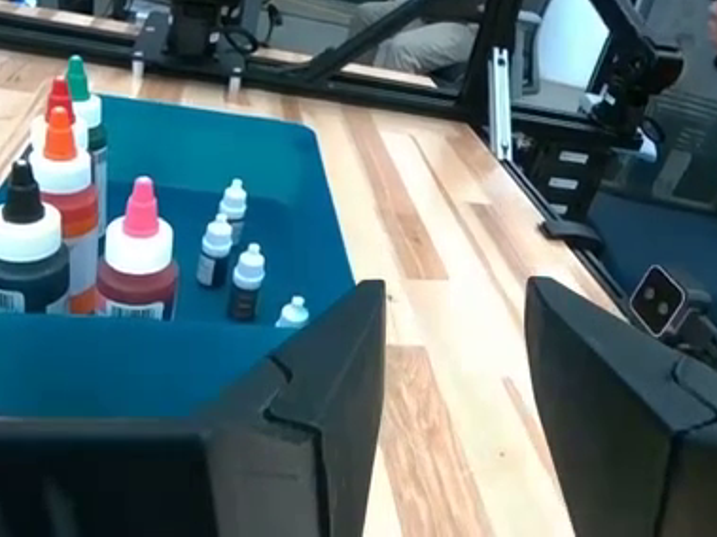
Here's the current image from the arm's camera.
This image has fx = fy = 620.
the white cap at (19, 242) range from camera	0.252m.
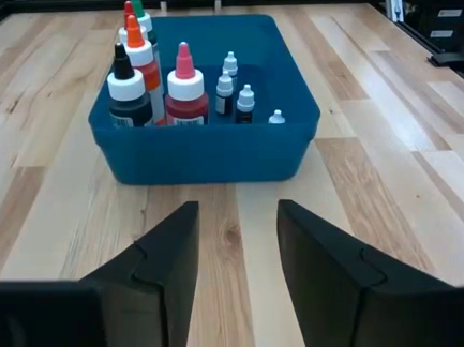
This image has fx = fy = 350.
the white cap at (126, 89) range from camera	0.263m.
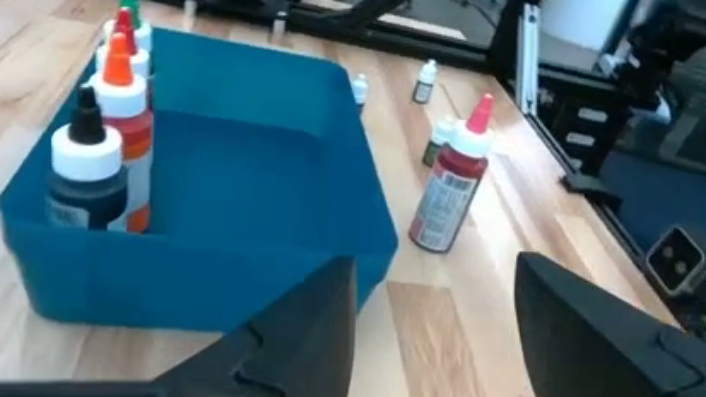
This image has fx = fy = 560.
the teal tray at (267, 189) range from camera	0.421m.
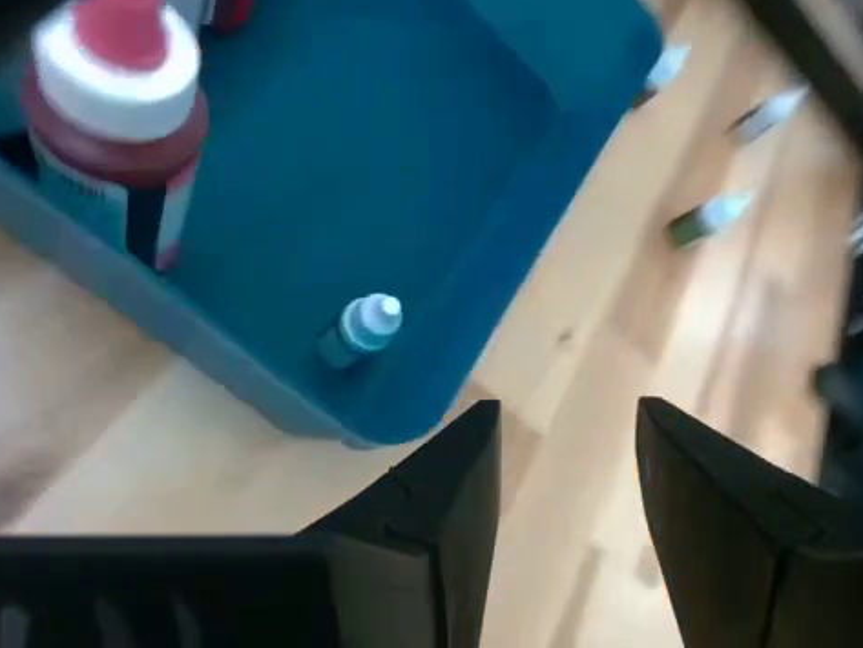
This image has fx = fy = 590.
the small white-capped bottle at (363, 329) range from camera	0.187m.
